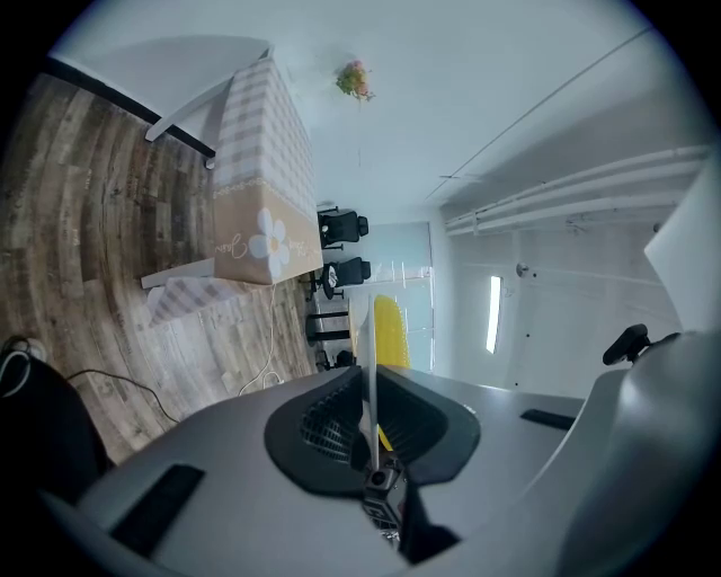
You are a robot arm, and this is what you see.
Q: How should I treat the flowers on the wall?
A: Touch them gently so the petals don't get crushed or pulled loose.
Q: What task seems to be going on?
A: The gripper seems to be holding a thin, pale, flat object, though the wider task isn't clear.
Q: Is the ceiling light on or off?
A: The ceiling light is on.
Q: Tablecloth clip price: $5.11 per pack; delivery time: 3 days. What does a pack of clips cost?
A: $5.11 per pack
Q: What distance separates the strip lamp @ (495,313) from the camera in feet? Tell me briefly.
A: I'd say 6.9 feet.
